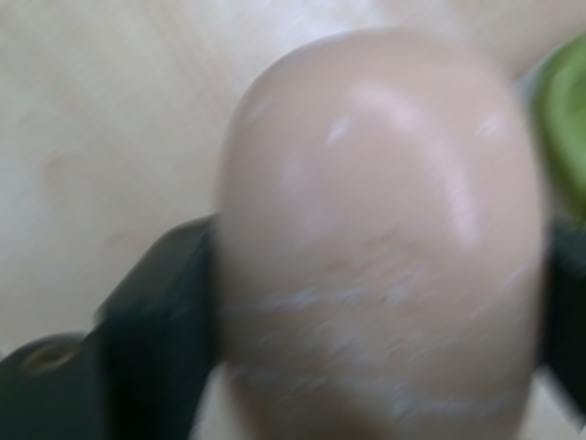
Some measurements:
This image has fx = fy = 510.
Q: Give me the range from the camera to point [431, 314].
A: 7.5 cm.
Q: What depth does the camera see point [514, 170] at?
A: 7.6 cm.
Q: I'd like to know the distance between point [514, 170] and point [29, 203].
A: 14.4 cm.
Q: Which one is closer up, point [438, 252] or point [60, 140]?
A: Point [438, 252].
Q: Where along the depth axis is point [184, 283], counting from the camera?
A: 7.7 cm.
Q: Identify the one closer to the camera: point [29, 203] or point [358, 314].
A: Point [358, 314].
